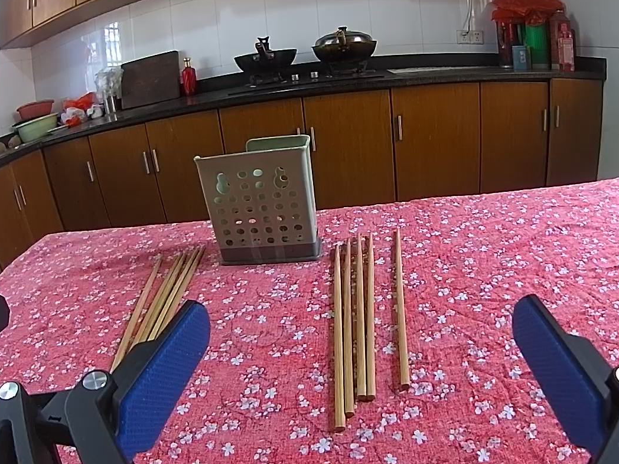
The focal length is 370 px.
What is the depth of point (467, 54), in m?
2.018
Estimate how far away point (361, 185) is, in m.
1.653
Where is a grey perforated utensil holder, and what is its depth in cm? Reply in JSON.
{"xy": [259, 192], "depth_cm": 40.1}
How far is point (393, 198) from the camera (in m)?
1.688
